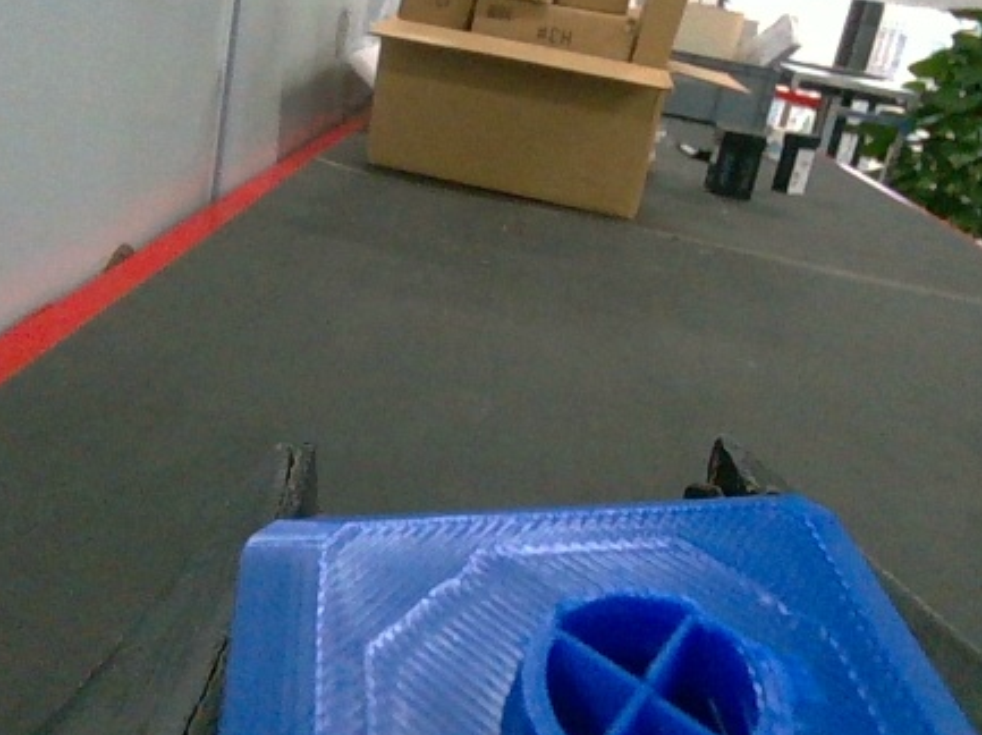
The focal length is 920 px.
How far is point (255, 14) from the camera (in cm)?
126.1
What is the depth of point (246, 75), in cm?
127.6
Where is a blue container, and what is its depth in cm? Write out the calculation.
Location: (729, 634)
Edge pixels: (232, 632), (908, 632)
Size in pixels = 908 − 232 = 676 px
Actual size ≈ 4.9 cm
Depth = focal length × actual size / size in pixels = 920 × 4.9 / 676 = 6.7 cm
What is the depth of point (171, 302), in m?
0.864
